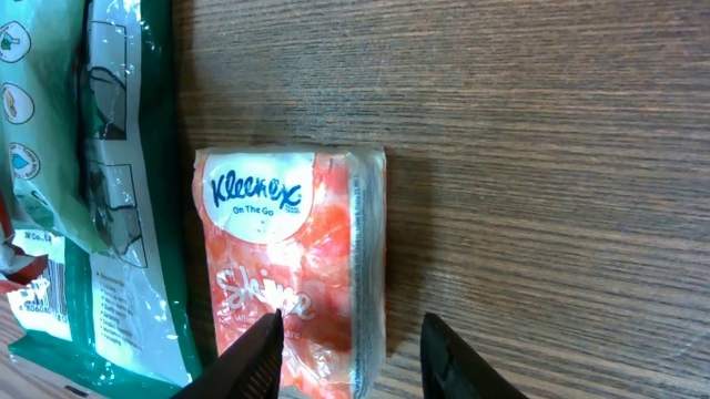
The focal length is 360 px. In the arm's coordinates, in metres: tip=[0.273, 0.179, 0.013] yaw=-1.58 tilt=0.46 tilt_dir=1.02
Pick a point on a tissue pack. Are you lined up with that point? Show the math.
Tissue pack: at (294, 255)
Spot straight below the gripper: (350, 330)
Error right in the image ≈ -0.015 m
Error up in the image ≈ 0.019 m
Image right, in the arm's axes = (cos(yaw), sin(yaw)) = (cos(-1.58), sin(-1.58)) = (-0.009, -1.000)
Image up, in the arm's axes = (-sin(yaw), cos(yaw)) = (1.000, -0.009)
Move = error right · image right + error up · image up = -0.015 · (-0.009, -1.000) + 0.019 · (1.000, -0.009) = (0.019, 0.015) m
New position = tip + move = (0.273, 0.179) + (0.019, 0.015) = (0.292, 0.194) m
Length of the move = √(0.019² + 0.015²) = 0.024 m
Lined up (within 0.02 m)? 0.024 ≥ 0.02, so no
